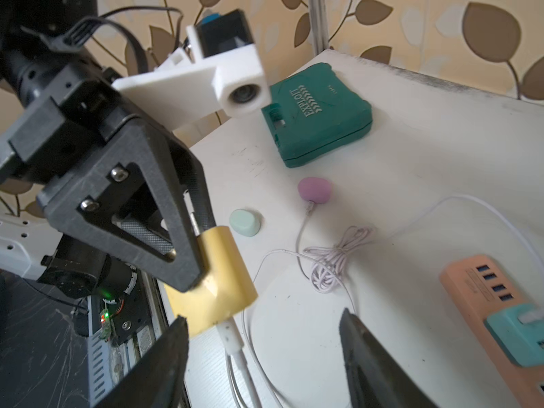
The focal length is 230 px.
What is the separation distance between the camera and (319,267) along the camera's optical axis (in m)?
0.352

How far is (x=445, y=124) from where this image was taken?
0.435 meters

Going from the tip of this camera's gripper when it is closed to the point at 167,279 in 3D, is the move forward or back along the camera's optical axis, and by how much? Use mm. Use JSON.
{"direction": "forward", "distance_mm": 19}

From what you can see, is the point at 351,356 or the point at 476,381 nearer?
the point at 351,356

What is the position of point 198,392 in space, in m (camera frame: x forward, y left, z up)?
(0.307, 0.100, -0.236)

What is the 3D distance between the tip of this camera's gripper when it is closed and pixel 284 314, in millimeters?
255

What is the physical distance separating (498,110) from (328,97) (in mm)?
296

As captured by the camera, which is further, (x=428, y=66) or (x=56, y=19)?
(x=428, y=66)

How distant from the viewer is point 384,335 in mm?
288

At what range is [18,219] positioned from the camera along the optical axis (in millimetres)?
283

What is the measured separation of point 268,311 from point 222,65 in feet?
0.992

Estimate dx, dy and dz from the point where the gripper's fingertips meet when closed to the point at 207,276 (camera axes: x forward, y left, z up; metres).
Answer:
(0.022, 0.029, 0.014)

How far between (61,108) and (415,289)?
37.9 centimetres

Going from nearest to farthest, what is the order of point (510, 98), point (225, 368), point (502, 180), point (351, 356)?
point (351, 356), point (225, 368), point (502, 180), point (510, 98)

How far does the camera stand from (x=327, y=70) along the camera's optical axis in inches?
21.07

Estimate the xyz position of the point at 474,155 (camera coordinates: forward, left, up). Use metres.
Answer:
(0.385, -0.328, 0.074)

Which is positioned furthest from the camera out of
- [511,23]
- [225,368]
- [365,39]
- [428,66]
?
[365,39]

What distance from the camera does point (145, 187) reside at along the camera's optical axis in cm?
13.8

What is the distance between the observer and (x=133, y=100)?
0.141 m

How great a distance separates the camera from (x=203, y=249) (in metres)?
0.120

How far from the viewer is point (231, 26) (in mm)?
144

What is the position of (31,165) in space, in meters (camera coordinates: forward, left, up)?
(0.108, 0.120, 0.018)

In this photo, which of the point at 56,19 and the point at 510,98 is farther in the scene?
the point at 510,98

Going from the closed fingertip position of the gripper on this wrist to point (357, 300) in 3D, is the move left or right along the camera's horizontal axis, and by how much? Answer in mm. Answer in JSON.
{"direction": "right", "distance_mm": 118}

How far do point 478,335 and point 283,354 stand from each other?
218 millimetres

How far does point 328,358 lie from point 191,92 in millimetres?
311

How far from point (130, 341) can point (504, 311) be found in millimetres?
488
